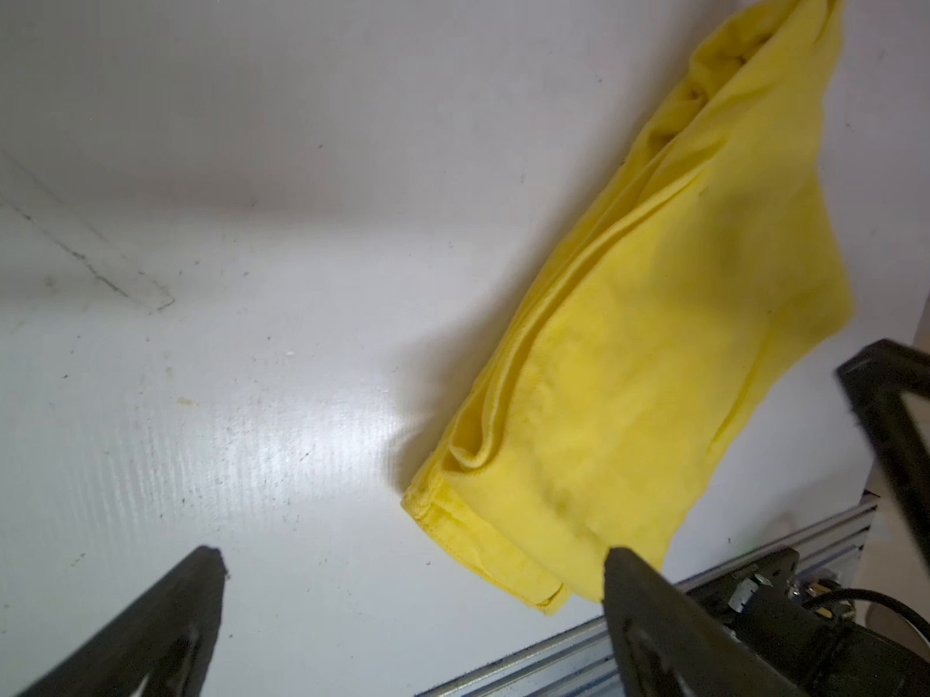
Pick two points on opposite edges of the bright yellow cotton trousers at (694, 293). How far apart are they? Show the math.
True size: about 35.2 cm
Edges: (489, 581), (822, 114)
Size in the image = sqrt((822 - 489)^2 + (581 - 114)^2) = 574 px
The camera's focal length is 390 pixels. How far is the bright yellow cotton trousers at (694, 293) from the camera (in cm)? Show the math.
Depth = focal length * true size / size in the image = 390 * 35.2 / 574 = 23.9 cm
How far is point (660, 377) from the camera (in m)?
0.254
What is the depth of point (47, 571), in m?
0.165
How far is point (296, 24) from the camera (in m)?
0.155
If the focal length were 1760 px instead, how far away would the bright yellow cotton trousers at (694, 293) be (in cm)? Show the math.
Depth = focal length * true size / size in the image = 1760 * 35.2 / 574 = 107.9 cm
